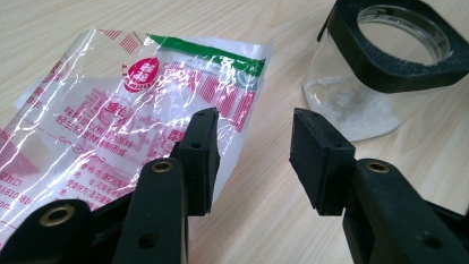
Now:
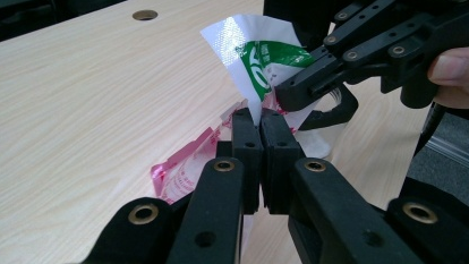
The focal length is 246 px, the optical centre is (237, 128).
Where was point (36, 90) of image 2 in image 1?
[10, 13]
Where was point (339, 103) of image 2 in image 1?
[449, 54]
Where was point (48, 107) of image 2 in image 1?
[24, 37]
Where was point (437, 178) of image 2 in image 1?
hidden
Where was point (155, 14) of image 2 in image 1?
out of view
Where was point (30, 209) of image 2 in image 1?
out of view
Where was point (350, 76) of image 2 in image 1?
moved
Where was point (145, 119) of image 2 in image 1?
hidden
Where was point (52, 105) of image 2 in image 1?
[30, 36]
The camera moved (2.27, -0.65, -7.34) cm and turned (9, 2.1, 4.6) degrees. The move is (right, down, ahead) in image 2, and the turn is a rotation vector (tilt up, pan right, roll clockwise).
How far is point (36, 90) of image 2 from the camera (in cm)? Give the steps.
Same point in image 1: (10, 13)
Lens distortion: small
Without the rotation = (10, 13) rotated by (-9, -2.1, -4.6) degrees = (-1, 72)
Parallax in x = -1 - 36 = -37 px
Pixels from centre = -1 - 237 = -238 px
Depth = (focal length * move right - pixels from centre * move ahead) / parallax = (246 * 2.27 - (-238) * (-7.34)) / (-37) = (558.42 - 1746.92) / (-37) = -1188.5 / (-37) = 32.1 cm
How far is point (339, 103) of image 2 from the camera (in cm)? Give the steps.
Same point in image 1: (449, 54)
Lens distortion: small
Without the rotation = (449, 54) rotated by (-9, -2.1, -4.6) degrees = (422, 81)
Parallax in x = 422 - 339 = 83 px
Pixels from centre = 422 - 237 = 185 px
Depth = (focal length * move right - pixels from centre * move ahead) / parallax = (246 * 2.27 - 185 * (-7.34)) / 83 = (558.42 - (-1357.9)) / 83 = 1916.32 / 83 = 23.1 cm
